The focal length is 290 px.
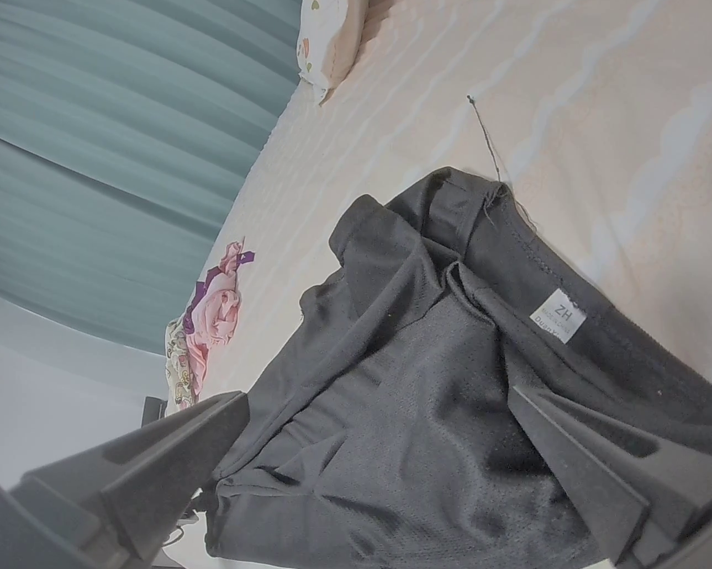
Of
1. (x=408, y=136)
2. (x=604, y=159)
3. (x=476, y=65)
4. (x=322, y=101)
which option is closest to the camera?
(x=604, y=159)

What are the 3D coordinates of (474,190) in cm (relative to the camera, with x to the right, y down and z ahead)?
(7.2, -5.6, 16.0)

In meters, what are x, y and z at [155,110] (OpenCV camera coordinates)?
(-1.082, -0.887, 1.168)

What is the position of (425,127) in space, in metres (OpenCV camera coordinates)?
(0.061, -0.138, 0.227)

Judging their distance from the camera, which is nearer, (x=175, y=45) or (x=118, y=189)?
(x=175, y=45)

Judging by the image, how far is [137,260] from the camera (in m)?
1.794

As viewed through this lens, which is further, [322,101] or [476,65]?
[322,101]

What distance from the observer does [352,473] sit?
0.145 m

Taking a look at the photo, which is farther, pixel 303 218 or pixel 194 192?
pixel 194 192

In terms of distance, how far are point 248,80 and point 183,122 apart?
425mm

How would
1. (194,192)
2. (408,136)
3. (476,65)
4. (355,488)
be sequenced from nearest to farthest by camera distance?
(355,488) → (476,65) → (408,136) → (194,192)

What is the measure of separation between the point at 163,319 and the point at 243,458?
2.532m

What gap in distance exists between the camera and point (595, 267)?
9.9 cm

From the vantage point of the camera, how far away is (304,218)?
15.84 inches

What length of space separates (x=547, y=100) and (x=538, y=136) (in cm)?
2.8

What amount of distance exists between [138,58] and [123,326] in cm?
223.2

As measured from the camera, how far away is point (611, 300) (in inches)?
3.55

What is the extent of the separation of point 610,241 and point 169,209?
2.032 meters

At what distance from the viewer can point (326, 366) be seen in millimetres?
205

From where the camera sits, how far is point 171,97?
115.0cm

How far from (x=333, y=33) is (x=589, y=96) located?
50.7cm

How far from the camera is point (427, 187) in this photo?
0.593ft

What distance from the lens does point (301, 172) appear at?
19.35 inches
